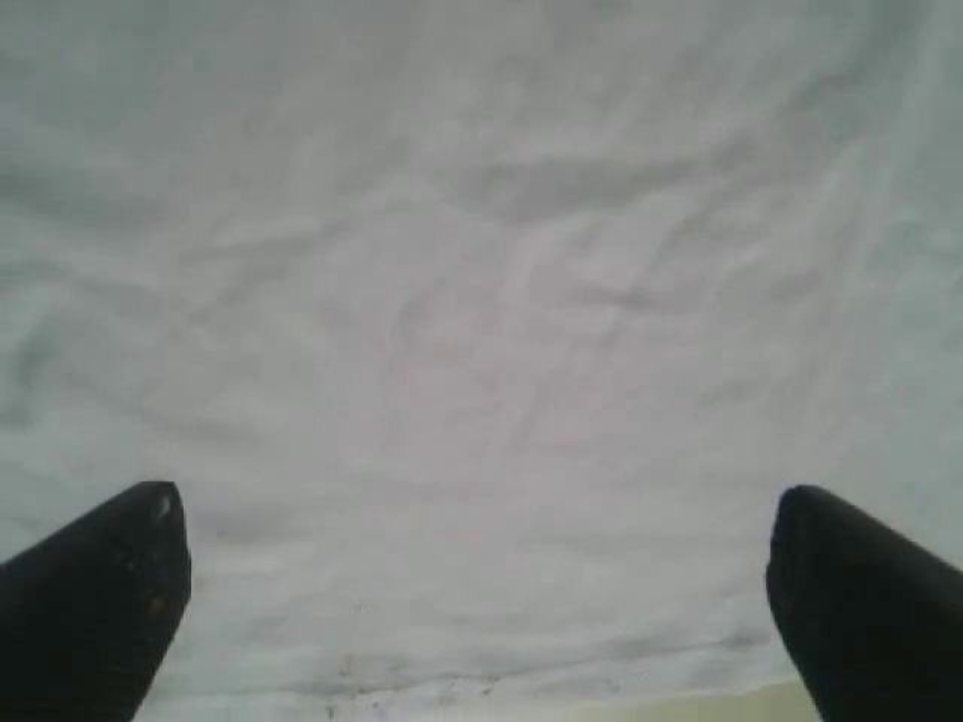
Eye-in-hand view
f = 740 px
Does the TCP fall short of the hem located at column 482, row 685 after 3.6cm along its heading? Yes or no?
yes
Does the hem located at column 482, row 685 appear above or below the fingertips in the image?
below
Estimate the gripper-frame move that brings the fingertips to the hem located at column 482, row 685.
0.3cm right, 11.9cm down, 8.5cm forward
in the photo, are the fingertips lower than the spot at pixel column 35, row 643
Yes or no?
no
